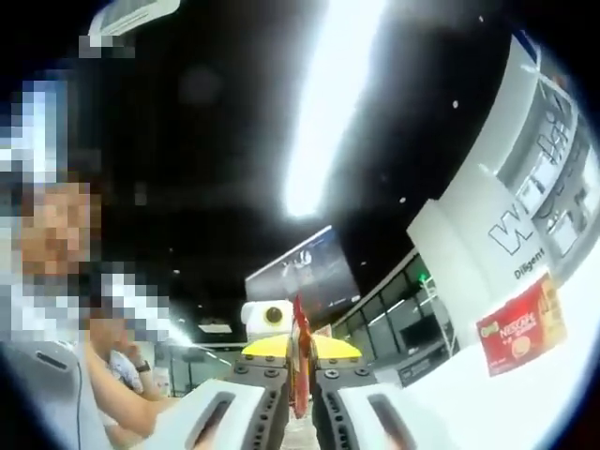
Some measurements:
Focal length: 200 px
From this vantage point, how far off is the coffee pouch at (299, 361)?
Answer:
97 millimetres
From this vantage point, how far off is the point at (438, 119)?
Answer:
1506 millimetres
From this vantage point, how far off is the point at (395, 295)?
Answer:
3779 millimetres
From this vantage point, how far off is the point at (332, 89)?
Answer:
1189 millimetres
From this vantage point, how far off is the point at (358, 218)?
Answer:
2558 millimetres
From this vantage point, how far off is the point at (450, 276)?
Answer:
2041 millimetres
